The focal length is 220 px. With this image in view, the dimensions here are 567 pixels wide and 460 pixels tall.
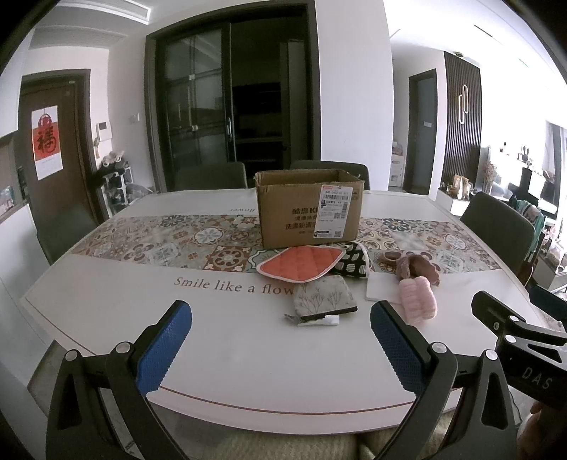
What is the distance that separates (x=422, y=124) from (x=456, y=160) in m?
0.991

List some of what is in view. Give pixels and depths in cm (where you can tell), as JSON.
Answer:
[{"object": "grey floral pouch", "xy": [324, 299], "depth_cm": 34.1}, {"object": "orange pot holder", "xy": [300, 263], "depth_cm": 42.8}, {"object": "open cardboard box", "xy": [309, 208], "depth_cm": 46.4}, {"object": "black patterned pouch", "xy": [351, 263], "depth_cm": 39.6}, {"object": "white table", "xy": [106, 311], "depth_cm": 32.2}, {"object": "pink fluffy band", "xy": [417, 299]}]

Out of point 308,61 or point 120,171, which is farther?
point 120,171

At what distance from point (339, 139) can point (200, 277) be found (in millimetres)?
1537

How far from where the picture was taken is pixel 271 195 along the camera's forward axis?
0.437 m

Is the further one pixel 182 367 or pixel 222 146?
pixel 222 146

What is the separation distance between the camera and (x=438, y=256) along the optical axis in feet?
1.485

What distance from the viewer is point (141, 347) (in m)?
0.065

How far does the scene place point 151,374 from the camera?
6.1cm

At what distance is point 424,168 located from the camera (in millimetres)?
2801

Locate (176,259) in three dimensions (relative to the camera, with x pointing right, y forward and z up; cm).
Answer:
(-25.4, 48.6, -4.4)

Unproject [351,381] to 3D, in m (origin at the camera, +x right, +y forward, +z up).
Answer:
(0.091, 0.228, -0.182)

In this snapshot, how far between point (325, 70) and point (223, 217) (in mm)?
1439

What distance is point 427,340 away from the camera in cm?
26.1

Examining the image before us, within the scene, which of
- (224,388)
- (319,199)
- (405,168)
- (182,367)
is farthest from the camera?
(405,168)

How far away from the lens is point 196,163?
74.23 inches

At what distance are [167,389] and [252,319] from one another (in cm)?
17.7

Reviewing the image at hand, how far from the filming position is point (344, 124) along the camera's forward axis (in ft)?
4.808
